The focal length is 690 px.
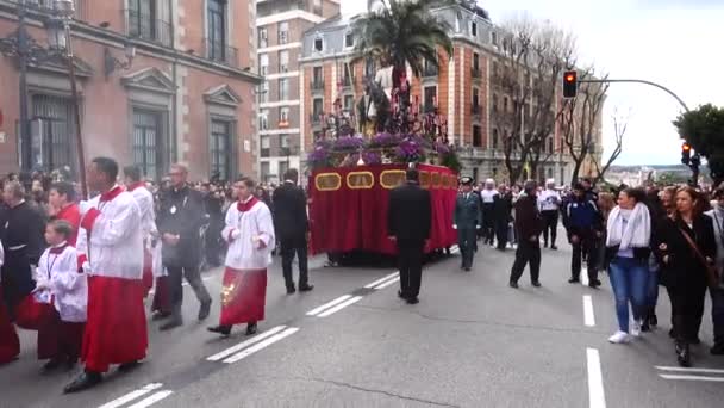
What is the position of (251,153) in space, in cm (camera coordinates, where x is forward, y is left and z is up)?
(2781, 444, 204)

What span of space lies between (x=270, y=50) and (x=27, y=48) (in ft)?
166

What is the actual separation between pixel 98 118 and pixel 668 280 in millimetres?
16865

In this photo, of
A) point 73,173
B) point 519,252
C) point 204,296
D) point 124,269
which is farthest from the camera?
point 73,173

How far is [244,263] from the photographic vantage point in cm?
755

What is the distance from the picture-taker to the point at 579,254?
1156 cm

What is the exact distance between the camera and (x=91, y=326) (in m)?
5.74

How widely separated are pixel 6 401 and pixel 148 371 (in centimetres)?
116

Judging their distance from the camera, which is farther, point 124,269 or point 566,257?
point 566,257

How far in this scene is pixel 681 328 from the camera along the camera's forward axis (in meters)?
6.62

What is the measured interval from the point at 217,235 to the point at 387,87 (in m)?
6.42

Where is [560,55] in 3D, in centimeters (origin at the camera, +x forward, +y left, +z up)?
(3834, -1103, 825)

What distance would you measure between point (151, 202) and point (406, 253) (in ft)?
13.1

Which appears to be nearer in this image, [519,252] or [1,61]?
[519,252]

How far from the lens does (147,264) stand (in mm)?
7734

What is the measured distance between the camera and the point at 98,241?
5.77m

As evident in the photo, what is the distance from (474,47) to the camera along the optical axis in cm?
5500

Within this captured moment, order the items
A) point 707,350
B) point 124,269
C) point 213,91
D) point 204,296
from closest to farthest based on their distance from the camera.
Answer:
1. point 124,269
2. point 707,350
3. point 204,296
4. point 213,91

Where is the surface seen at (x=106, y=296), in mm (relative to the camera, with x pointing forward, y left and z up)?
(5785, 2144, -774)

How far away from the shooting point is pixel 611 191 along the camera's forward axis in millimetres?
12000

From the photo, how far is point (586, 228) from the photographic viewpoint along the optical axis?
1168 centimetres

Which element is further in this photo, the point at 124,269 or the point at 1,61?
the point at 1,61

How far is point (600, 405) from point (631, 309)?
10.7 ft
